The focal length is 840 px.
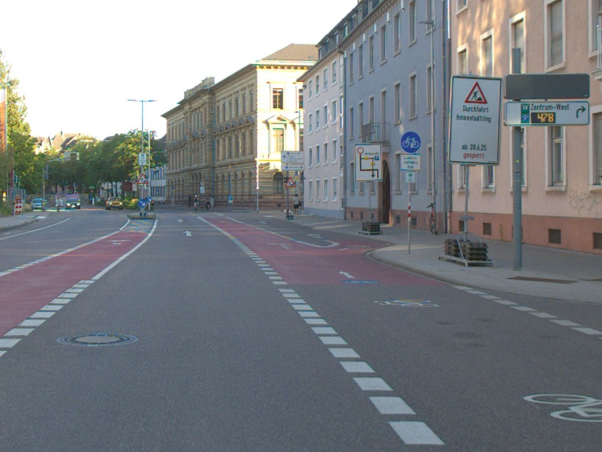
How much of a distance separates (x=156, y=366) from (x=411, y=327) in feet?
12.0

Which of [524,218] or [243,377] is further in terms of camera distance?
[524,218]

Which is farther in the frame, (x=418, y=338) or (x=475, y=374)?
(x=418, y=338)

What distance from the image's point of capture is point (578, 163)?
939 inches

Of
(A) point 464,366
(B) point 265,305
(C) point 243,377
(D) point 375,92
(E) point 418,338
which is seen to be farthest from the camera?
(D) point 375,92

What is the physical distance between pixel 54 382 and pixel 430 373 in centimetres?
323

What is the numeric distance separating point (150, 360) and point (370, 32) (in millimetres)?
43380

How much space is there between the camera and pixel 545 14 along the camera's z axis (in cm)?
2576

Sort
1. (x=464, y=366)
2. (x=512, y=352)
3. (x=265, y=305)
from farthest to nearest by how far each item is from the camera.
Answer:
(x=265, y=305) → (x=512, y=352) → (x=464, y=366)

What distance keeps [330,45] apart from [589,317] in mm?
56522

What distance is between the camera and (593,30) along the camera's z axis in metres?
22.9

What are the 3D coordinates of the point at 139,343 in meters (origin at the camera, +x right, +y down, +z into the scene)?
(-1.66, 1.15, 8.57)

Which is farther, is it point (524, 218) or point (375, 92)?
point (375, 92)

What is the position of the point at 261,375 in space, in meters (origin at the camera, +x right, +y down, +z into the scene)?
(-0.34, 1.22, 7.20)

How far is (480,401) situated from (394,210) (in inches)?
1485

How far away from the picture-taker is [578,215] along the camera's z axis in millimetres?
23962

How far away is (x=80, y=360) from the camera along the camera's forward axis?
7.74m

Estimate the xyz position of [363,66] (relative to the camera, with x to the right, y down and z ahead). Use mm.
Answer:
(3811, -9248, 50831)

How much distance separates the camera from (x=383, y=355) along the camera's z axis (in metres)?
8.23

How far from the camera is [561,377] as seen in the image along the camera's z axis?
744 cm

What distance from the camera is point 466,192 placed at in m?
33.4

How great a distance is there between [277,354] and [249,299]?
15.0 feet

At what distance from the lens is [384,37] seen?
1825 inches
